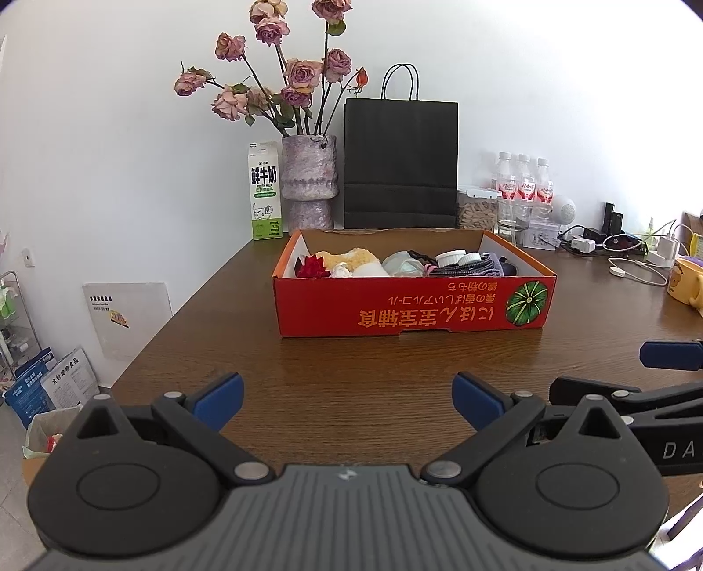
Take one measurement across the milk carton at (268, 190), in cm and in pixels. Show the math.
Physical size: about 7.1 cm
Edge pixels: (249, 191), (280, 190)
Size in the image = sqrt((280 - 249)^2 + (191 - 190)^2) = 31 px
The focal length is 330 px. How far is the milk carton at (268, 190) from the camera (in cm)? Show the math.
Depth = focal length * physical size / size in the image = 330 * 7.1 / 31 = 75.6 cm
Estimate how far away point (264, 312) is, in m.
0.417
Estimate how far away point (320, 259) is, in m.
0.403
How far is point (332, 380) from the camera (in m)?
0.292
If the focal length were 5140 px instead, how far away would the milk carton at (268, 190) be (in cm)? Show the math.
Depth = focal length * physical size / size in the image = 5140 * 7.1 / 31 = 1177.2 cm
